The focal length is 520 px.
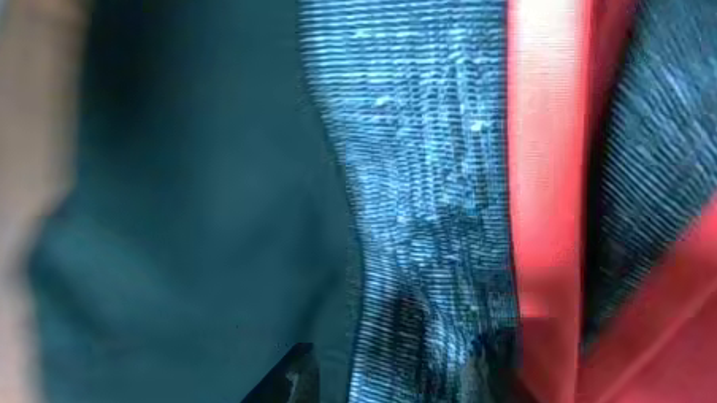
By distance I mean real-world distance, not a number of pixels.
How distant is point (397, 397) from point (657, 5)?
101 millimetres

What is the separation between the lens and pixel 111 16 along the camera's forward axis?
0.225 metres

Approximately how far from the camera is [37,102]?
249 mm

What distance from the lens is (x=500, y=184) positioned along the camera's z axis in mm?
102

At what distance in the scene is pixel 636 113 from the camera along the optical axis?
10.8 centimetres

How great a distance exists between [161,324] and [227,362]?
0.117ft

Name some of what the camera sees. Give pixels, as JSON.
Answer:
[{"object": "waistband", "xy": [421, 230]}]

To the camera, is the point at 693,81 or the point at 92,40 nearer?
the point at 693,81

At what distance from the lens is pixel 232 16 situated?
0.624 feet

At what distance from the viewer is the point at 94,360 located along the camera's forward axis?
224mm

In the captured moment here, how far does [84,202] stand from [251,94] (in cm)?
9.8

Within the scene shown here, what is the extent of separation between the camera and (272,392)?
0.241 feet

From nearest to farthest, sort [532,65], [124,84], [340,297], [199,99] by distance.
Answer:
[532,65]
[340,297]
[199,99]
[124,84]

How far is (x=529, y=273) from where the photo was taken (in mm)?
96

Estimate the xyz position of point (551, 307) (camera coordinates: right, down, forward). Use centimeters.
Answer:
(3.6, 2.0, 9.4)

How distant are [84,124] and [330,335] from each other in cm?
15.0

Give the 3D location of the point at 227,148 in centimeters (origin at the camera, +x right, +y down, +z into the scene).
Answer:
(-4.7, -1.9, 19.1)

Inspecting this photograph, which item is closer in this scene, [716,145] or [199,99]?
[716,145]
